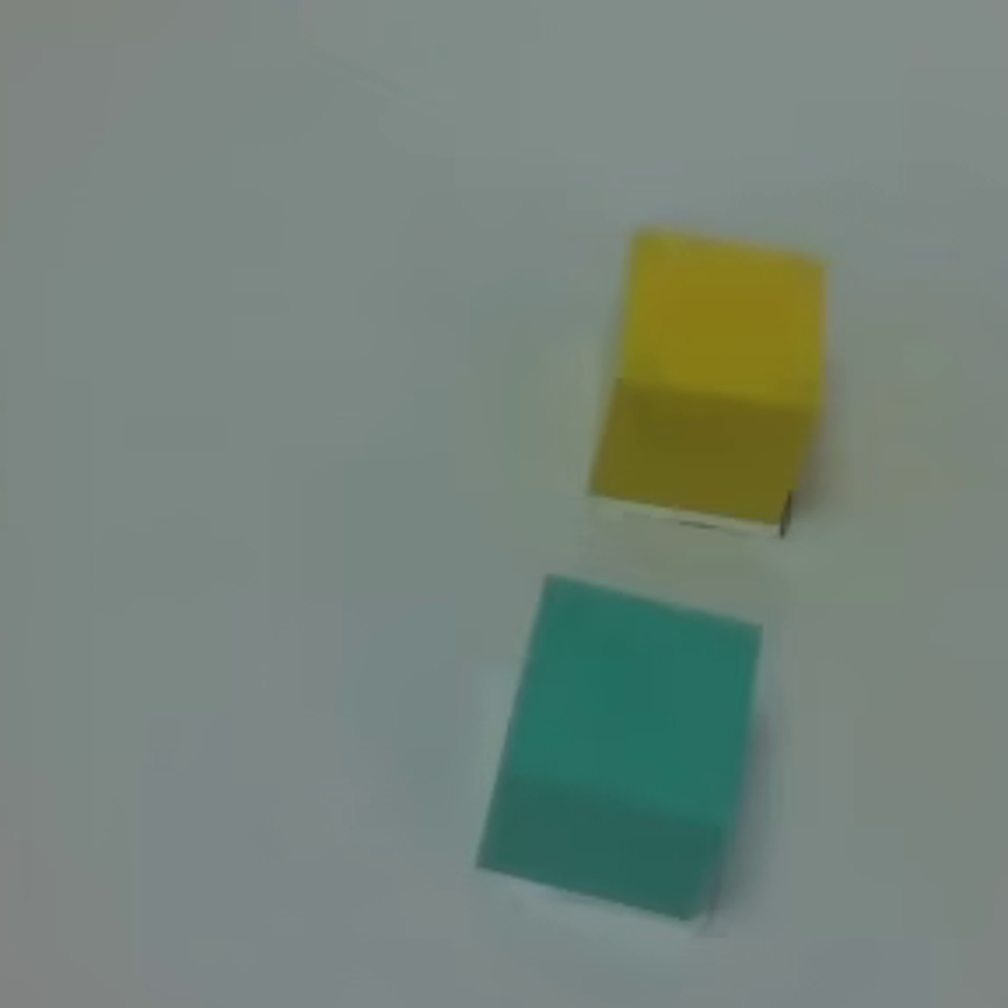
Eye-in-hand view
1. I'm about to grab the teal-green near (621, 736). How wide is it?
41 mm
